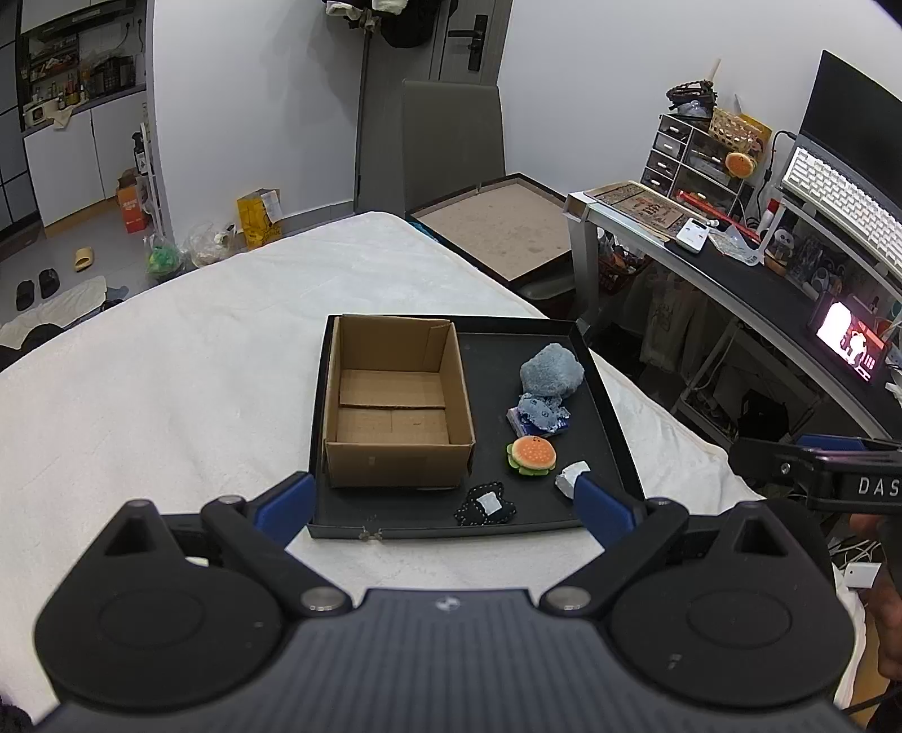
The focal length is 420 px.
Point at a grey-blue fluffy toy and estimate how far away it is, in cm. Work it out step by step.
Pixel: (552, 375)
Edge pixels: (534, 356), (567, 396)
Size in the image = √((567 - 534)² + (396 - 356)²) = 52 px
Physical size ≈ 7.1 cm
Depth = focal length × physical size / size in the image = 420 × 7.1 / 52 = 57.3 cm
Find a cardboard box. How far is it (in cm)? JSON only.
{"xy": [399, 421], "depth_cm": 53.3}
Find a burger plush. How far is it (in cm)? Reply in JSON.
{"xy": [534, 456], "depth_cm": 50.0}
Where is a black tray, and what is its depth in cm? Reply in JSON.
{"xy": [496, 347], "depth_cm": 66.7}
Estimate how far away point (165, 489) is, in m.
0.42
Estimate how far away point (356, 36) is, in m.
1.33
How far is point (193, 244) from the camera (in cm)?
139.1
